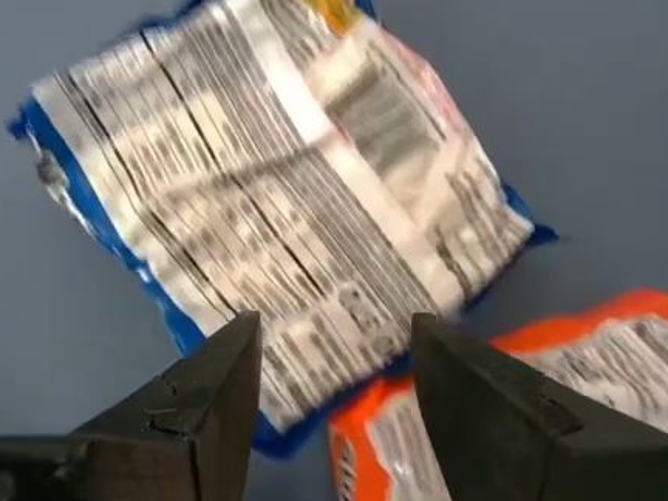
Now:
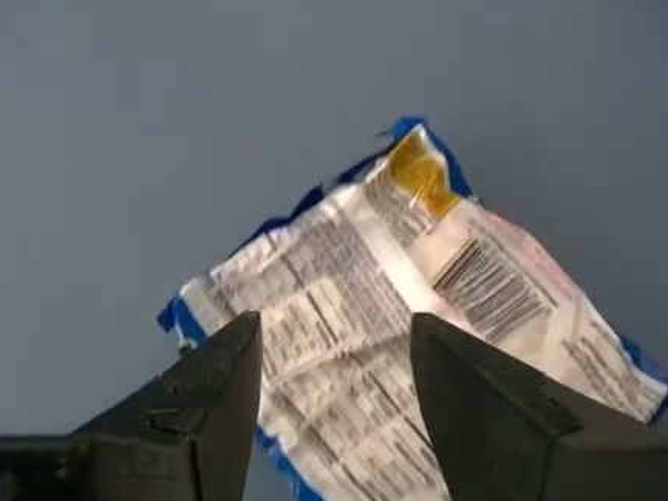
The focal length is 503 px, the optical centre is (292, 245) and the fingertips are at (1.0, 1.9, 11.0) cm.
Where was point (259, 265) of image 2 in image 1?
[133, 72]
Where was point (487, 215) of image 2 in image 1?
[388, 39]
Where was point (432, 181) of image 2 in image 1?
out of view
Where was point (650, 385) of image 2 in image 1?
[517, 222]
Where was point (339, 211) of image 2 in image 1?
[230, 16]
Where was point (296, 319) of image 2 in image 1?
[172, 136]
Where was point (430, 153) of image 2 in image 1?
out of view
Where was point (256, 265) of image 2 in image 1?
[130, 72]
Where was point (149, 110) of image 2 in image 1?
out of view
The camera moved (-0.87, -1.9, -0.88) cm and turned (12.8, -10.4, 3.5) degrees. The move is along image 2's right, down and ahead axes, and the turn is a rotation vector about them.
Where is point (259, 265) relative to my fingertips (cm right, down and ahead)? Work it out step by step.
Match in image 1: (133, 72)
Lens distortion: small
With the camera's turn undone = (133, 72) rotated by (-12.8, 10.4, -3.5) degrees = (228, 201)
Shift in y = 201 - 265 = -64 px
Pixels from centre = 201 - 245 = -44 px
Depth = (focal length * move down - pixels from centre * move ahead) / shift = (503 * (-1.9) - (-44) * (-0.88)) / (-64) = (-955.7 - 38.72) / (-64) = -994.42 / (-64) = 15.5 cm
Right of the camera = (x - centre x) * depth / focal length = (259 - 292) * 15.5 / 503 = -1.0 cm
Down from the camera = (y - centre y) * depth / focal length = (265 - 245) * 15.5 / 503 = 0.6 cm
Offset = (right, down, depth) - fingertips = (-1.0, 0.6, 15.5) - (1.0, 1.9, 11.0) = (-2.0, -1.3, 4.5) cm
Would closing now pinch that exact spot? no
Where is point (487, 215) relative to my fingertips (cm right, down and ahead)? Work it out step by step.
Match in image 1: (388, 39)
Lens distortion: small
With the camera's turn undone = (388, 39) rotated by (-12.8, 10.4, -3.5) degrees = (468, 147)
Shift in y = 147 - 215 = -68 px
Pixels from centre = 147 - 245 = -98 px
Depth = (focal length * move down - pixels from centre * move ahead) / shift = (503 * (-1.9) - (-98) * (-0.88)) / (-68) = (-955.7 - 86.24) / (-68) = -1041.94 / (-68) = 15.3 cm
Right of the camera = (x - centre x) * depth / focal length = (487 - 292) * 15.3 / 503 = 5.9 cm
Down from the camera = (y - centre y) * depth / focal length = (215 - 245) * 15.3 / 503 = -0.9 cm
Offset = (right, down, depth) - fingertips = (5.9, -0.9, 15.3) - (1.0, 1.9, 11.0) = (4.9, -2.8, 4.3) cm
Would closing now pinch that exact spot? no
